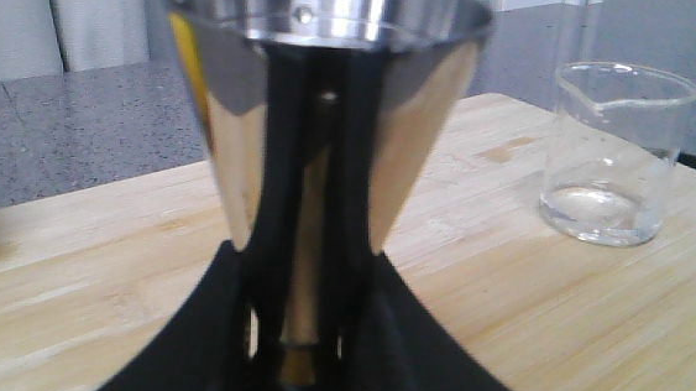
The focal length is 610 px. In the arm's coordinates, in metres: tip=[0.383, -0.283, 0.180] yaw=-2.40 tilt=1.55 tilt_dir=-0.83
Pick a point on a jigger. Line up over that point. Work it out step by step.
Jigger: pixel (328, 72)
Spot straight below the gripper: below the image
Gap right in the image ≈ 0.000 m
Gap up in the image ≈ -0.034 m (measured in the arm's xy plane; from this camera angle, the point appears above the landing spot)
Image right, in the arm's axes = (cos(yaw), sin(yaw)) = (cos(-2.40), sin(-2.40)) = (-0.737, -0.675)
Image up, in the arm's axes = (-sin(yaw), cos(yaw)) = (0.675, -0.737)
Move = gap right × image right + gap up × image up = 0.000 × (-0.737, -0.675) + (-0.034) × (0.675, -0.737) = (-0.023, 0.025) m
New position = tip + move = (0.383, -0.283) + (-0.023, 0.025) = (0.360, -0.258) m
Distance to move = √((-0.023)² + 0.025²) = 0.034 m
Lined up already (within 0.02 m)? 0.034 ≥ 0.02, so no
